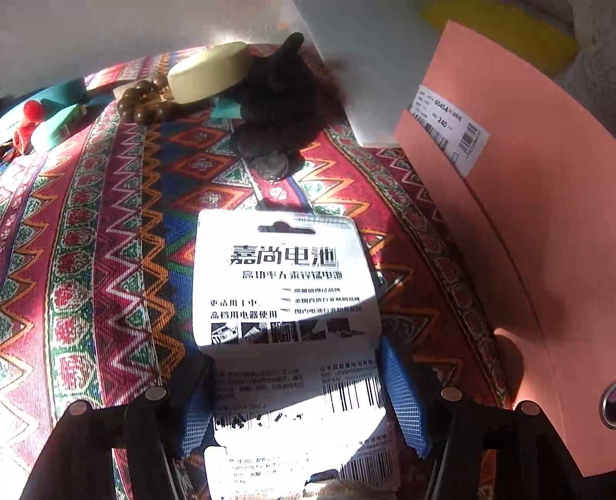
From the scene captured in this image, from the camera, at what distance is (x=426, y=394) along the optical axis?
0.064 m

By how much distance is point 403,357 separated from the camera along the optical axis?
0.284 feet

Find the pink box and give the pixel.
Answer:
(501, 215)

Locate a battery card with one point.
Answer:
(285, 292)
